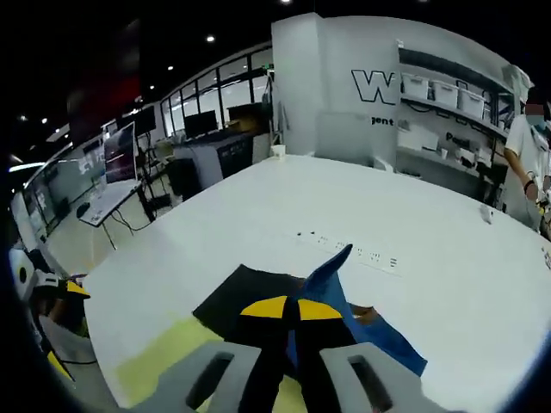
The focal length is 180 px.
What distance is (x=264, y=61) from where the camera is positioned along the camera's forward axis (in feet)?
8.310

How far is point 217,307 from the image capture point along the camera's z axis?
273 mm

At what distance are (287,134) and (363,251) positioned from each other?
2.431 meters

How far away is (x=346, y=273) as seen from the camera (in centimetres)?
32.9

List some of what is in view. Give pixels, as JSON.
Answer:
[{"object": "table stand grey metal shelves", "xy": [447, 120]}]

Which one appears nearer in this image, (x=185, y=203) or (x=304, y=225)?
(x=304, y=225)

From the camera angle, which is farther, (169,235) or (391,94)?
(391,94)

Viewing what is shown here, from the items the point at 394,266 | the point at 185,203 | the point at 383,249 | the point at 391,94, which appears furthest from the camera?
the point at 391,94

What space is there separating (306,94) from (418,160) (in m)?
1.661

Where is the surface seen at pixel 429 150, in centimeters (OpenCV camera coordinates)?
(156.8, -69.3, 140.8)

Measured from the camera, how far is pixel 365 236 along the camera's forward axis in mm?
411

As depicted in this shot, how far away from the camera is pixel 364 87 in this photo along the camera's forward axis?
1.789 m

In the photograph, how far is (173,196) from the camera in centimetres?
257.3

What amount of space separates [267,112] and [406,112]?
74.08 inches

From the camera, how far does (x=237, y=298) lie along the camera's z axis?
11.39 inches

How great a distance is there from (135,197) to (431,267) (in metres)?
4.237

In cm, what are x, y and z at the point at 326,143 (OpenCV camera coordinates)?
(32.7, -55.0, 130.7)

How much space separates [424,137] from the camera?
4.651ft
